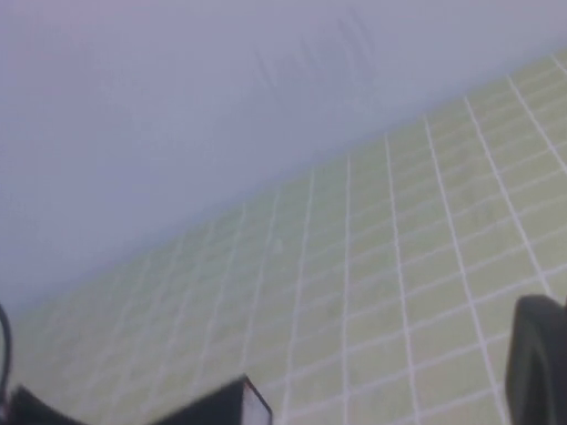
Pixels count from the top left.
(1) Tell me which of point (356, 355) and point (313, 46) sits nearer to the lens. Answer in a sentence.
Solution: That would be point (356, 355).
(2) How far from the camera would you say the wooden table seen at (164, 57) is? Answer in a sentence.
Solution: I can't spot any wooden table.
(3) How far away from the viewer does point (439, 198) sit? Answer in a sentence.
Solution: Its depth is about 60.4 cm.
